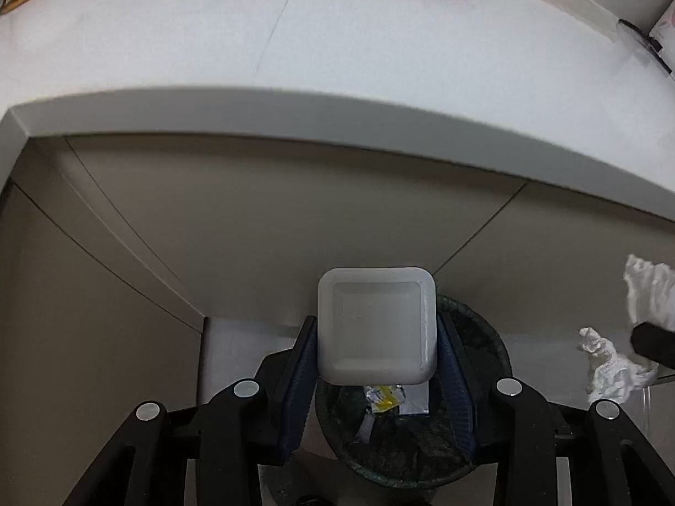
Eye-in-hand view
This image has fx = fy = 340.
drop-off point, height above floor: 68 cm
(1) What's farther from the viewpoint: the white counter at <323, 43> or the tissue at <654, 294>?
Solution: The white counter
(2) Which one is more in the foreground, the object at <377, 328> or the dark round bin at <416, 439>?
Solution: The object at <377, 328>
(3) How far should the jaws open to grab the object at <377, 328> in m? Roughly is fine.
Solution: 0.04 m
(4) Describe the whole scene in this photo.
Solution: A black two-fingered gripper holds a pale, rounded-square object above a round bin on the floor. A curved counter edge runs across the top, with plain panels below it. Crumpled tissue-like material is visible at the right side.
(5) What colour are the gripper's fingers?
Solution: The gripper's fingers are black.
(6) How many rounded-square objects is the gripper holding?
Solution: Just one.
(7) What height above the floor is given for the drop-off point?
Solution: 68 cm
